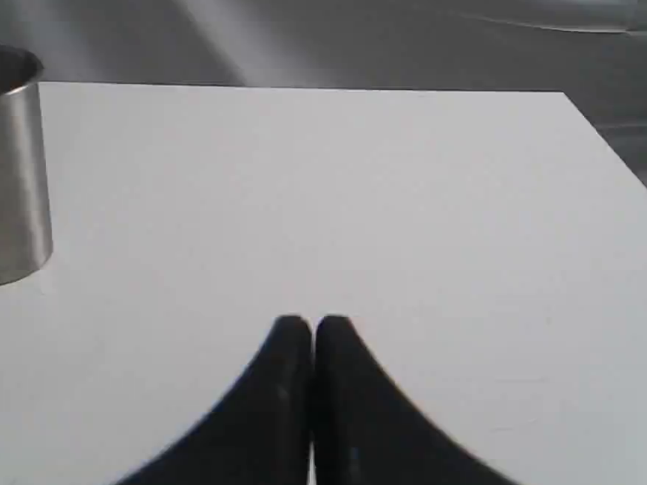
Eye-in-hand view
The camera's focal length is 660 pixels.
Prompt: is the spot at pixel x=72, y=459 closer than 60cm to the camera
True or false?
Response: true

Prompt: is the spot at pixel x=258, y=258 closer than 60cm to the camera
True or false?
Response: true

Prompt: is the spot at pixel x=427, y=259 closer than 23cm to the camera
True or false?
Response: false

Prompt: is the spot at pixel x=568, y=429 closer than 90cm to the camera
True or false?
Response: true

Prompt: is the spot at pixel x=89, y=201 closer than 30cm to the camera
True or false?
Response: false

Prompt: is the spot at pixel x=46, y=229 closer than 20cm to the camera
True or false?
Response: false

